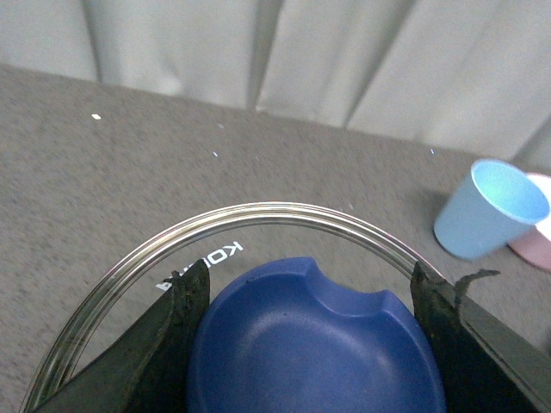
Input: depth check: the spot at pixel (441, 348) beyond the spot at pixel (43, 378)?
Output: No
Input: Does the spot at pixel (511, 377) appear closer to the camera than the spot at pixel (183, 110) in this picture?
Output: Yes
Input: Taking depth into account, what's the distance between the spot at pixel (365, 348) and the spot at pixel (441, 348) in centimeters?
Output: 1.8
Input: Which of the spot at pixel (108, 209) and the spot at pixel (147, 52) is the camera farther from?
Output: spot at pixel (147, 52)
